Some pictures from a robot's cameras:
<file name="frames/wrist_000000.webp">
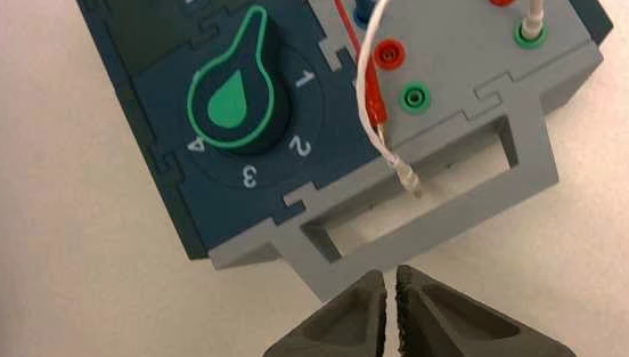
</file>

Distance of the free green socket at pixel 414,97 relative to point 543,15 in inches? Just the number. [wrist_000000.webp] 2.6
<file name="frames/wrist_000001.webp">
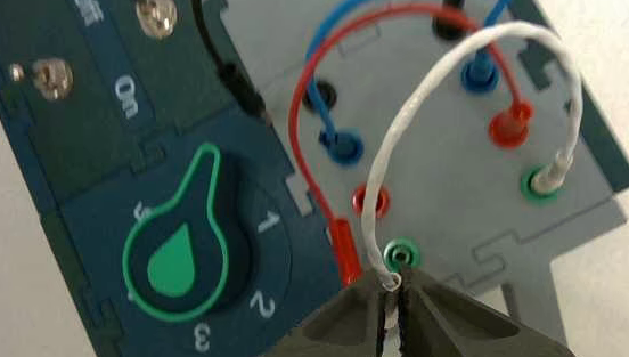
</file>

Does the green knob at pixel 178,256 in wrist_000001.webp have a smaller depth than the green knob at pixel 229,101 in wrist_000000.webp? Yes
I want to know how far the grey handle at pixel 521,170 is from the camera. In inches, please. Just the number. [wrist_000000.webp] 7.9
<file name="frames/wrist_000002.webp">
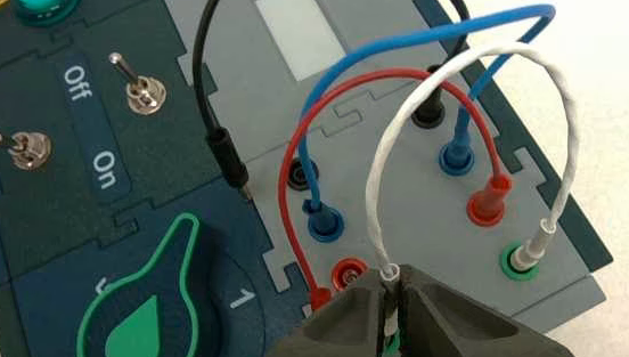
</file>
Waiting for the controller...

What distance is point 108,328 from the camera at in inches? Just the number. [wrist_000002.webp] 6.5
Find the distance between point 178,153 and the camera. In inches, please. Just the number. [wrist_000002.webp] 8.2
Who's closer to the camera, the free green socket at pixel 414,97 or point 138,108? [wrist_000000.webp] free green socket at pixel 414,97
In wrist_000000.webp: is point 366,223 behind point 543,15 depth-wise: Yes
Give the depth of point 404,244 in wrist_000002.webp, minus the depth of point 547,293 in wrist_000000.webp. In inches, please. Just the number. -3.6
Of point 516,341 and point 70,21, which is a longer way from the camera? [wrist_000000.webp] point 70,21
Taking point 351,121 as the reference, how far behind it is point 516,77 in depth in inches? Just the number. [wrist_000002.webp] 3.5
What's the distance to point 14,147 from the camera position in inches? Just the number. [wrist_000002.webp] 8.1
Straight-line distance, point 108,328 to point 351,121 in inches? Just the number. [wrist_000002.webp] 4.6
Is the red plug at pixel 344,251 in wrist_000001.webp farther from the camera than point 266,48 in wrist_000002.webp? No
